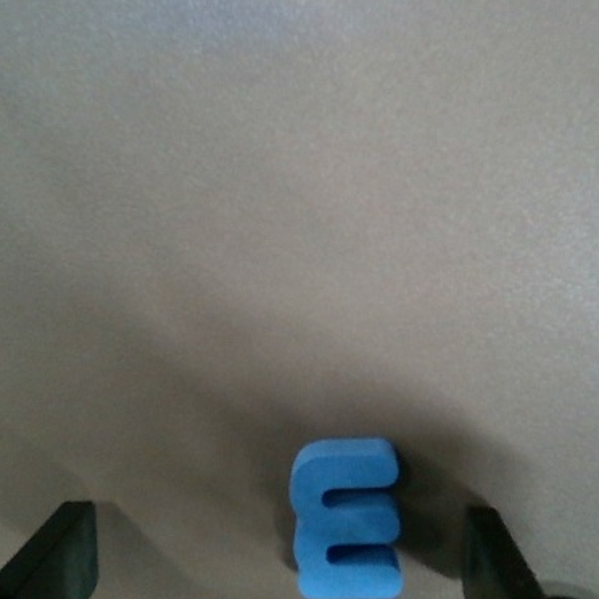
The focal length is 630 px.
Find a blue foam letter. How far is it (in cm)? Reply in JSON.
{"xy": [348, 524], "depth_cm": 13.5}
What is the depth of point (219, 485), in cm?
14.4
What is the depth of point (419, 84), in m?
0.124
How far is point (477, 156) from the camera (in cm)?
12.6
